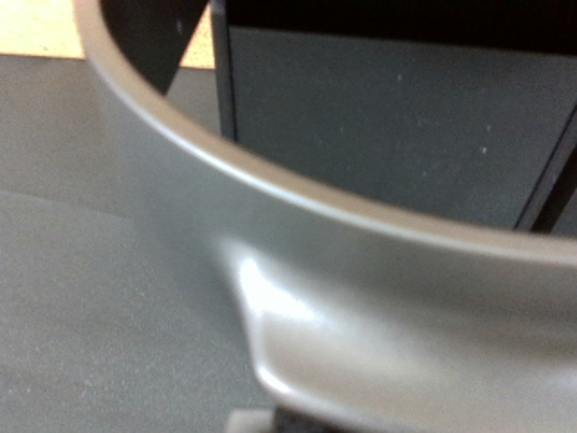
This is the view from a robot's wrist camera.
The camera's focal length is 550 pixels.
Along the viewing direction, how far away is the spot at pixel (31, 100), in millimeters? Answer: 497 millimeters
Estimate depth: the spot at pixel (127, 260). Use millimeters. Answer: 390 millimeters
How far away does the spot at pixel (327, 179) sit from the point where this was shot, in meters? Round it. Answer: 0.21 meters
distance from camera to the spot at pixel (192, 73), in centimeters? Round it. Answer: 54 centimeters
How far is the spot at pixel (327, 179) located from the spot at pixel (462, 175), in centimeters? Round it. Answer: 5 centimeters
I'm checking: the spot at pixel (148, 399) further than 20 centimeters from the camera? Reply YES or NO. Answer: YES
